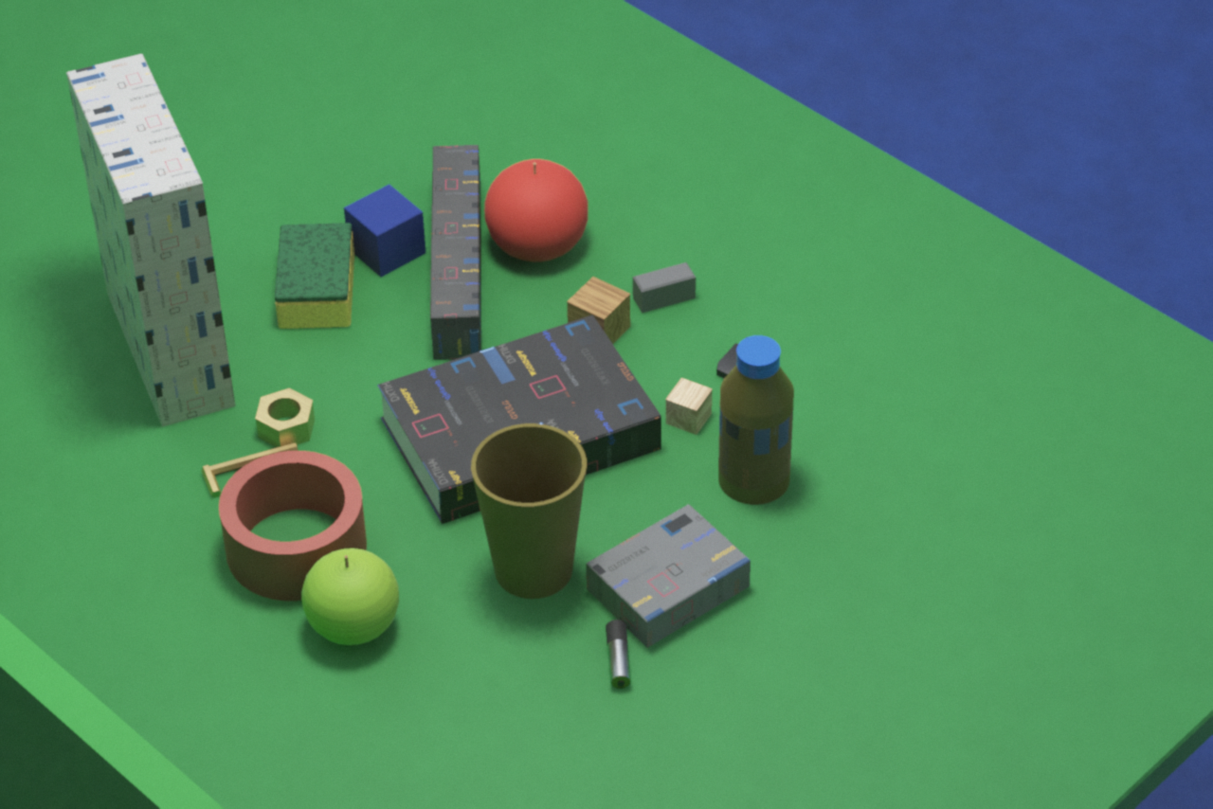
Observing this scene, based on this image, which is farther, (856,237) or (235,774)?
(856,237)

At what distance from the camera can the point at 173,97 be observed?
7.695 ft

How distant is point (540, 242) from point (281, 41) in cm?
38.6

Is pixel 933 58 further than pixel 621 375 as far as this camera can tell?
Yes

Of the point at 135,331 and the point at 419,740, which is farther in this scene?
the point at 135,331

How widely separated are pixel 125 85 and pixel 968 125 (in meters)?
1.645

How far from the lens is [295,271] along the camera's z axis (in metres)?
2.137

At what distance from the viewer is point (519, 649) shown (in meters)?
1.910

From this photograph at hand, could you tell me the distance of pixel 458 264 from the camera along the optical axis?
6.969 ft

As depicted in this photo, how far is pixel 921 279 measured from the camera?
2172 millimetres

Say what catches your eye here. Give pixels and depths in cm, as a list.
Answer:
- sponge (315, 276): 213.3 cm
- cup (541, 527): 187.9 cm

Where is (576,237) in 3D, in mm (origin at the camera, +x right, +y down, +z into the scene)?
(-23, -129, 2165)

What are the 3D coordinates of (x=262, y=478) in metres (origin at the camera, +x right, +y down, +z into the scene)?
(-0.243, 0.052, 1.972)

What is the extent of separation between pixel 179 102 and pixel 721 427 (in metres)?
0.631

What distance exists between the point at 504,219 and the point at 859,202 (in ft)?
0.969

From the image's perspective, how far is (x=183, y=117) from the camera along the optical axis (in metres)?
2.326

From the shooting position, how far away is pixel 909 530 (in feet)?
6.510

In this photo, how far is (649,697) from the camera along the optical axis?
73.95 inches
